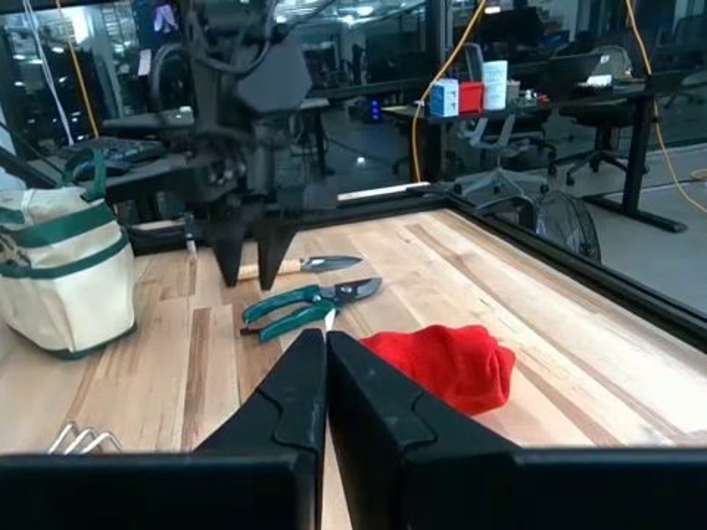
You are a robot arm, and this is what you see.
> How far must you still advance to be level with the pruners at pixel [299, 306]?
38.2 centimetres
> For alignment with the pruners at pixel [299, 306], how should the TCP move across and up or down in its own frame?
0.6 centimetres right, 17.0 centimetres down
